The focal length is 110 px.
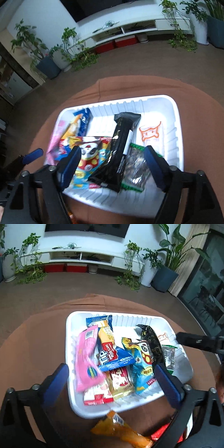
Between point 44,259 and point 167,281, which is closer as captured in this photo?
point 44,259

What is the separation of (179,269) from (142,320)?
2671 mm

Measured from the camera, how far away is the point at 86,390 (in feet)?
0.48

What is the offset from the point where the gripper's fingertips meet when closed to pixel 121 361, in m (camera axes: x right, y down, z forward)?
(0.014, 0.007, 0.033)

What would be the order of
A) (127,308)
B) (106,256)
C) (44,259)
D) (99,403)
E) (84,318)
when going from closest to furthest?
(99,403), (84,318), (127,308), (44,259), (106,256)

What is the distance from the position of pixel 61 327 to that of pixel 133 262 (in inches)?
79.53

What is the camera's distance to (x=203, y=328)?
6.347 feet

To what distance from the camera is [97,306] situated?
0.30 metres

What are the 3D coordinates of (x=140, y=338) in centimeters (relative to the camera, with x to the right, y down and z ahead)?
(7.3, 0.7, 27.0)

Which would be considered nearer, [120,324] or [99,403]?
[99,403]

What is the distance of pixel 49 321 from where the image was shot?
0.689 ft

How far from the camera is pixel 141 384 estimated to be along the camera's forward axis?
0.17 meters

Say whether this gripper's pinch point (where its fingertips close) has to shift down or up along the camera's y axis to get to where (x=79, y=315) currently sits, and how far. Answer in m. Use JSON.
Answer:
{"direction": "up", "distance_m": 0.077}

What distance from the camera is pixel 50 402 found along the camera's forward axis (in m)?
0.06

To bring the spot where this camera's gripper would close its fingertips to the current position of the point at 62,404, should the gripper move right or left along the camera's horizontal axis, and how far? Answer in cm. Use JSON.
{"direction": "left", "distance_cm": 8.1}

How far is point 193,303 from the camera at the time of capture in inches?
88.89

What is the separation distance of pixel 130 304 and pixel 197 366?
344 millimetres

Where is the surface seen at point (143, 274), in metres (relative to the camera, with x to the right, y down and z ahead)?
(0.661, -1.276, 1.879)

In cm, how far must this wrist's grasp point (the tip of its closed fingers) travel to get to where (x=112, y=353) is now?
3.7

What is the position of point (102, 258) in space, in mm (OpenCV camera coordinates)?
(-185, -1489, 1648)

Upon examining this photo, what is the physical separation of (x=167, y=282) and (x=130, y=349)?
8.212ft

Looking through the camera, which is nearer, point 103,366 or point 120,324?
point 103,366

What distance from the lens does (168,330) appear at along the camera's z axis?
28.9 centimetres

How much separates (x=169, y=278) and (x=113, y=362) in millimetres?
2482

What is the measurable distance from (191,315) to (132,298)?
1.75 metres

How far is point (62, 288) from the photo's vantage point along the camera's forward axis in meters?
1.32

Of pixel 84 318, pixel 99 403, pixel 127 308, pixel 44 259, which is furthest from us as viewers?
pixel 44 259
